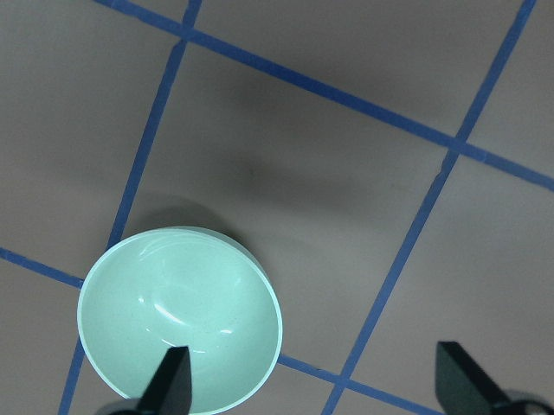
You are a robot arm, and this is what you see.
Q: What's the distance from my viewpoint to the point at (128, 118), in centimeters?
A: approximately 32.4 cm
Q: The green bowl at (180, 319) — depth, in centimeters?
A: approximately 35.4 cm
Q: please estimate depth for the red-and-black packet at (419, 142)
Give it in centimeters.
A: not in frame
Q: How far is the point at (420, 324) from where the picture was taken, in centimeters?
A: approximately 35.7 cm
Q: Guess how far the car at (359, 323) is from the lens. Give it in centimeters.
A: not in view
